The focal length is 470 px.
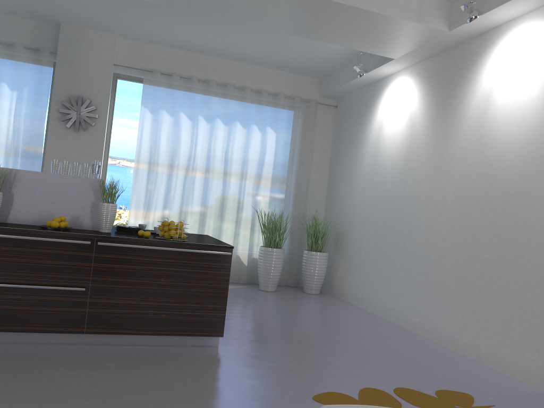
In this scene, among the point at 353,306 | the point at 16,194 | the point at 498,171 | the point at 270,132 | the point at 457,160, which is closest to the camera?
the point at 16,194

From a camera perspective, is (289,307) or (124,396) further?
(289,307)

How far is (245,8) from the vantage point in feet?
15.7

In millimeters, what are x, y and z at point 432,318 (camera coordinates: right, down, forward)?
(1712, 1224, 5035)

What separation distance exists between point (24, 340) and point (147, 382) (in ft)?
3.89

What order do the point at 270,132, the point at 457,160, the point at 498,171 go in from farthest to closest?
the point at 270,132 > the point at 457,160 > the point at 498,171

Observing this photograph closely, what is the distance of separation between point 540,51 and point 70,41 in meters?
5.82

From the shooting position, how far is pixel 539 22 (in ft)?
13.5

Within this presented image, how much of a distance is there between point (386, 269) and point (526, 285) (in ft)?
7.08

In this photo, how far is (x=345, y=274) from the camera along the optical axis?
276 inches

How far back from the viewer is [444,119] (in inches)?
205

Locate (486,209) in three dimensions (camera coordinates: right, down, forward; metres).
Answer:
(2.03, 0.05, 4.46)

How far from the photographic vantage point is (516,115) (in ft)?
13.9

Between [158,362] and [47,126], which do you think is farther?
[47,126]

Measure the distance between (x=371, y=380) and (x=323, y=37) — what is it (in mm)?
3674

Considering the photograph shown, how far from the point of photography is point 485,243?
4.42 m

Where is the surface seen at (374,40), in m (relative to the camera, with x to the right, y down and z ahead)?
(1.14, -1.82, 5.24)

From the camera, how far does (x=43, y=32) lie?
6.65 m

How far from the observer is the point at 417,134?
566 cm

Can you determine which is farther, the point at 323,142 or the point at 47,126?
the point at 323,142

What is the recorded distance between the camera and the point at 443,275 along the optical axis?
4.93 m

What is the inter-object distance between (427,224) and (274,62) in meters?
3.61

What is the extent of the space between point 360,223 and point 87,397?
473cm
